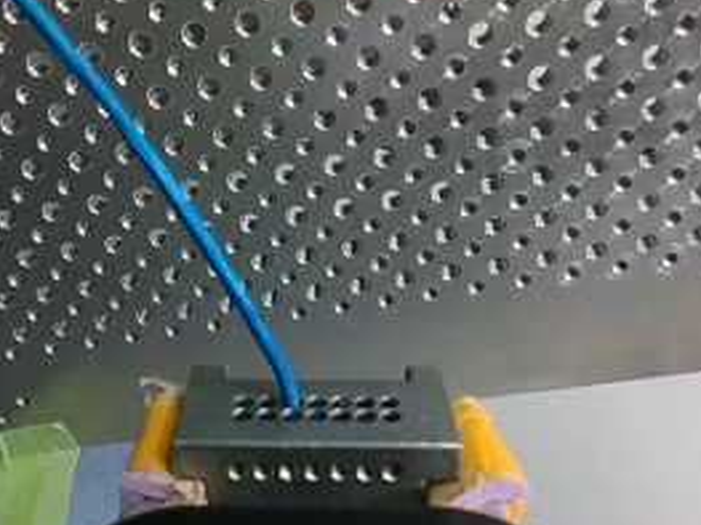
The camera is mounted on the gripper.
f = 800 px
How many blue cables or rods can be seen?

Just one.

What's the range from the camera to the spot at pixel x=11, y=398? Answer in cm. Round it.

38 centimeters

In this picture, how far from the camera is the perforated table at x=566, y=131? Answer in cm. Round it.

30 centimeters

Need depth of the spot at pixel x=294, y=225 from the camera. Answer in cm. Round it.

33 centimeters

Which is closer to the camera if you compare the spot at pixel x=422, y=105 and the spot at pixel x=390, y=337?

The spot at pixel x=422, y=105

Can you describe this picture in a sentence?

A blue cable or rod reaches down to a dark metal block with rows of holes, flanked by two orange gripper fingers, in front of a grey metal sheet full of holes.

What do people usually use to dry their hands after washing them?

A towel.

